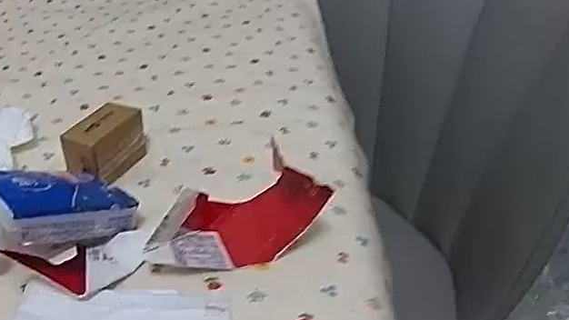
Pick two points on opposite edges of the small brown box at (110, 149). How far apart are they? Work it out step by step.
True span ≈ 4.1 cm
Endpoints: (87, 116), (126, 172)
Span in the image = sqrt((126 - 87)^2 + (172 - 116)^2) = 68 px
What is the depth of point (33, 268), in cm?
24.2
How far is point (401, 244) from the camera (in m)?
0.706
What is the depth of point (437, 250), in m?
0.695
